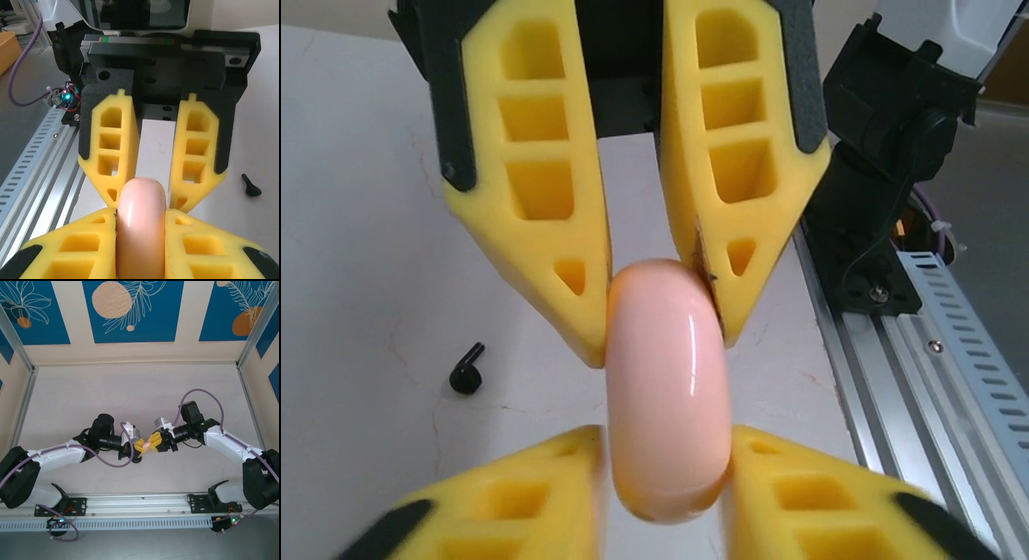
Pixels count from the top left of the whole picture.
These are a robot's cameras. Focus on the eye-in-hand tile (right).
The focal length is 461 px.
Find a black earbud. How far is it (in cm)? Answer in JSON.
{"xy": [466, 369], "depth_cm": 24.5}
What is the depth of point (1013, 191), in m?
0.489
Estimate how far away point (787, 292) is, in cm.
33.3
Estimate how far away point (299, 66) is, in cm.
46.0
